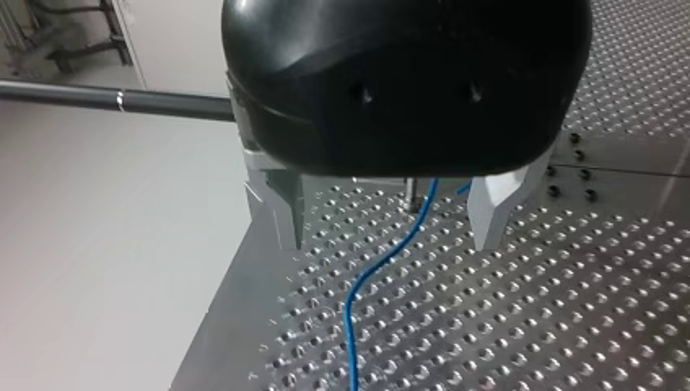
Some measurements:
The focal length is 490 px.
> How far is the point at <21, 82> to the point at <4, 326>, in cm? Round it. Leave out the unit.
80
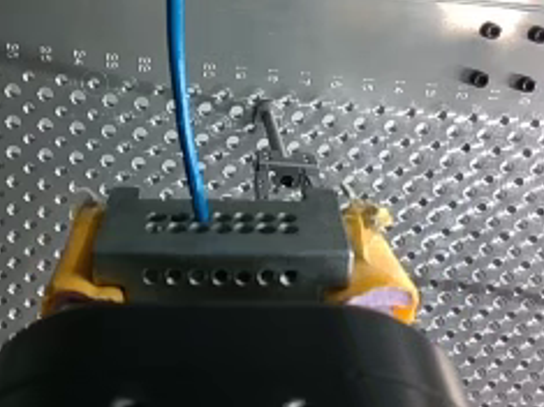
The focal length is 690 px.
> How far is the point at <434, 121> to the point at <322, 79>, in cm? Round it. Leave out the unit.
8
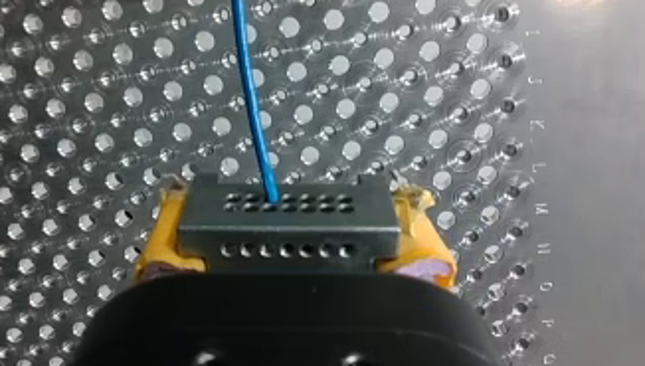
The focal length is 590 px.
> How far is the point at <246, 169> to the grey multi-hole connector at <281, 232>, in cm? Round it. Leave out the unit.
17
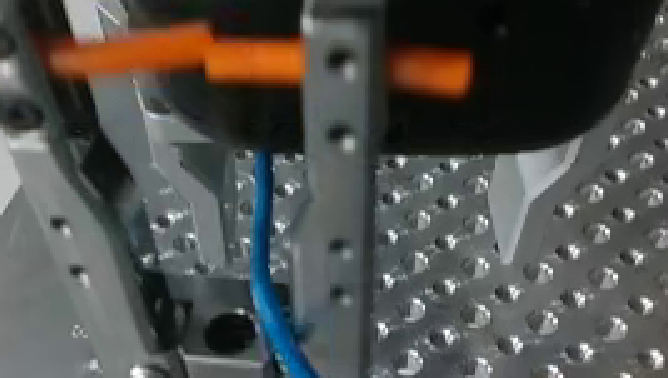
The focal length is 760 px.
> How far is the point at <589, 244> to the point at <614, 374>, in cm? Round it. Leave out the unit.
5
